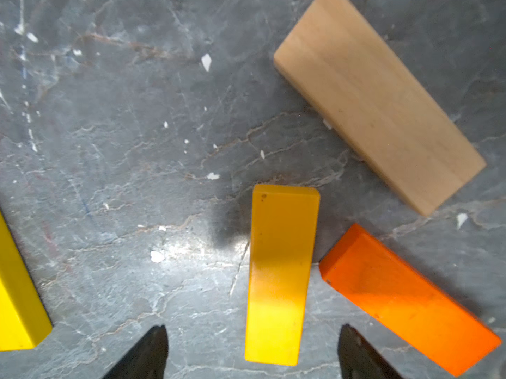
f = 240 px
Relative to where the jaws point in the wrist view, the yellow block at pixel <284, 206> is 40 millimetres up.
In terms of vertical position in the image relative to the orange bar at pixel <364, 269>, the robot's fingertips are further down.
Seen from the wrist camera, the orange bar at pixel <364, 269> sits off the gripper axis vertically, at 11 millimetres up.
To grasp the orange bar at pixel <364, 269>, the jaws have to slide right.
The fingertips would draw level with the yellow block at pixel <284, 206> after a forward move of 30 millimetres.
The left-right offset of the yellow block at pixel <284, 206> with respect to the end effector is 10 millimetres right.
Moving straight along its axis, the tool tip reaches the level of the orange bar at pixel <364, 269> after 25 millimetres.
